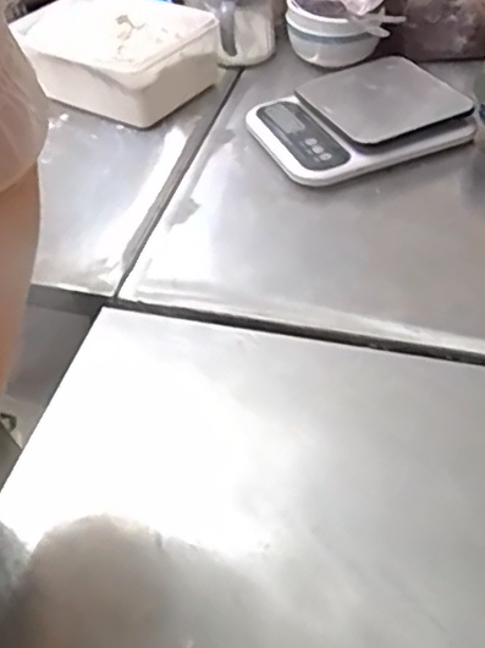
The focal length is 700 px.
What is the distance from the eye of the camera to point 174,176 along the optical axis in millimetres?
695

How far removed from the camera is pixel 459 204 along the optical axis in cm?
63.3

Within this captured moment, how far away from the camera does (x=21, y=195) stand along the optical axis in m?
0.332

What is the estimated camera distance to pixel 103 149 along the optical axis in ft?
2.358

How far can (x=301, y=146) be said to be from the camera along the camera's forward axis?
2.186 ft

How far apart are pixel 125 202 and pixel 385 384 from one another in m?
0.312

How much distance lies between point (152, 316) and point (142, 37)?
345 mm

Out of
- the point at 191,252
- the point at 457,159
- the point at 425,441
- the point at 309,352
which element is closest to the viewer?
the point at 425,441

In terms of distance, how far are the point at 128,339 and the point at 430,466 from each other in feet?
0.784

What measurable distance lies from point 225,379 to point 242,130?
1.064ft

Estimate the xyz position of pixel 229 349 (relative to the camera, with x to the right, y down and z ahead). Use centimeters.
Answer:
(-1.0, 1.6, 53.2)

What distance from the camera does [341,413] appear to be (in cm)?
48.5

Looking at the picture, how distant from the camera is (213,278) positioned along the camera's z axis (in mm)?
572

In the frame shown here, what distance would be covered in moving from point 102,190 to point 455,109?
353 mm

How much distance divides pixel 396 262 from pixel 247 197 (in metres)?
0.154

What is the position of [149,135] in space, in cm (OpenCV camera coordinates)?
(-10.0, -20.4, 73.5)

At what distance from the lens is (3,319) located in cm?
33.1

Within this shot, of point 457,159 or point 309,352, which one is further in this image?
point 457,159

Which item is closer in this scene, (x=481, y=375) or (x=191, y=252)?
(x=481, y=375)

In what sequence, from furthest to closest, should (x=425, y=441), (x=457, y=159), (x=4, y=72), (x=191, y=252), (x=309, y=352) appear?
(x=457, y=159) → (x=191, y=252) → (x=309, y=352) → (x=425, y=441) → (x=4, y=72)

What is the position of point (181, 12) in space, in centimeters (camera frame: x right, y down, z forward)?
(-7.0, -35.6, 76.4)

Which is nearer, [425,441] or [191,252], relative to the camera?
[425,441]

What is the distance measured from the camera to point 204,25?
743 mm
